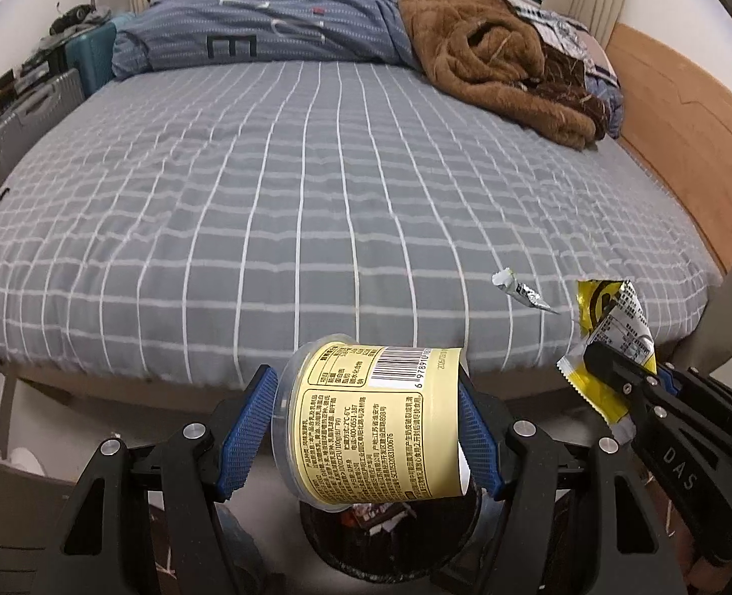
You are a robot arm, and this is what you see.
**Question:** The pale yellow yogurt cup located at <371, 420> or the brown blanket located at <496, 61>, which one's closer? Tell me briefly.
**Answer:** The pale yellow yogurt cup is nearer.

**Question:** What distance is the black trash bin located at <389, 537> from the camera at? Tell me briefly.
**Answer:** It's roughly 44.8 cm from the lens.

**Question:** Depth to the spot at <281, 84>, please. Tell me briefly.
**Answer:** The spot at <281, 84> sits about 55.0 cm away.

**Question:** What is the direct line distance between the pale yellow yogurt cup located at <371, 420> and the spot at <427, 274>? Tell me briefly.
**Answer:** Somewhere around 19.3 cm.

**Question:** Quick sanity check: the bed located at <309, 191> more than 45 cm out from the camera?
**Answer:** no

